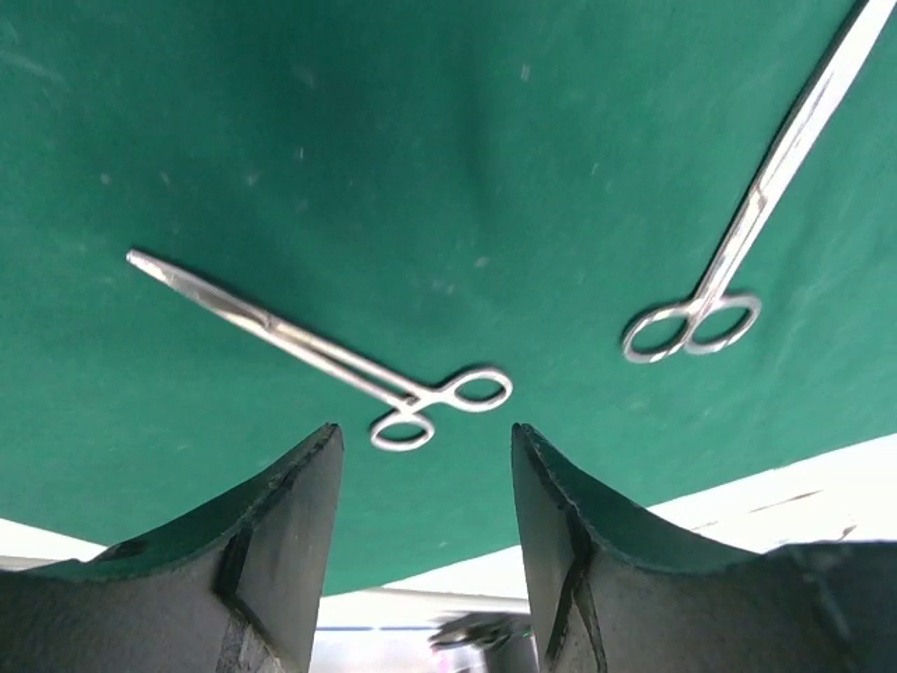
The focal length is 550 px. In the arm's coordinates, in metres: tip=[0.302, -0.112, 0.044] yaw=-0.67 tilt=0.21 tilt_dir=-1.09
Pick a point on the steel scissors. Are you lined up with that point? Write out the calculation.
Steel scissors: pixel (316, 351)
Going straight down, the gripper lands at: (410, 341)
Gap right in the image ≈ -0.028 m
Gap up in the image ≈ 0.003 m
Image right, in the arm's axes = (cos(yaw), sin(yaw)) = (cos(-0.67), sin(-0.67)) = (0.784, -0.621)
Image up, in the arm's axes = (-sin(yaw), cos(yaw)) = (0.621, 0.784)
Move = gap right * image right + gap up * image up = -0.028 * (0.784, -0.621) + 0.003 * (0.621, 0.784) = (-0.020, 0.020) m
New position = tip + move = (0.302, -0.112) + (-0.020, 0.020) = (0.282, -0.092) m
Length of the move = sqrt((-0.020)^2 + 0.020^2) = 0.028 m
Lined up (within 0.02 m)? 0.028 >= 0.02, so no
